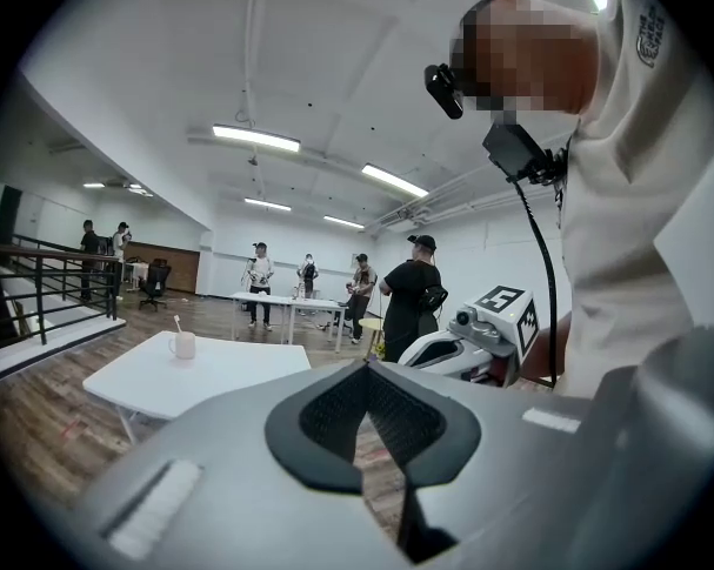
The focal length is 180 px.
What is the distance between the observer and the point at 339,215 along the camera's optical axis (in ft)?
16.588

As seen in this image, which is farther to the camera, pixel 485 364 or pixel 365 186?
pixel 365 186

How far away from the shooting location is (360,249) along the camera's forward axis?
611.7 centimetres

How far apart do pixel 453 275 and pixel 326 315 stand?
360.6 centimetres

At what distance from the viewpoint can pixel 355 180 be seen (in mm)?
3347

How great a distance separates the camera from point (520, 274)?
7.236 ft

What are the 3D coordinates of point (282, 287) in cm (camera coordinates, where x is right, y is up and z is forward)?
(-234.7, -8.7, 541.0)

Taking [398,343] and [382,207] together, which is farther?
[382,207]

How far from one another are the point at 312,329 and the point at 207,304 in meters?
2.934

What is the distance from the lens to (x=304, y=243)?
5516mm

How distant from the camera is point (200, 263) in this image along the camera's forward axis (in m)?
4.435

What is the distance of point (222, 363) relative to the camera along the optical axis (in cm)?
62.0

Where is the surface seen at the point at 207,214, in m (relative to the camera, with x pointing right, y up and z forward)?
(-4.193, 1.916, 3.916)

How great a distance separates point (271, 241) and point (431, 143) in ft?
16.284

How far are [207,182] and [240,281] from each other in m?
2.997

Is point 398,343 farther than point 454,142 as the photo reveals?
No

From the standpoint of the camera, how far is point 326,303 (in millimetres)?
2903

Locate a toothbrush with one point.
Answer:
(177, 326)
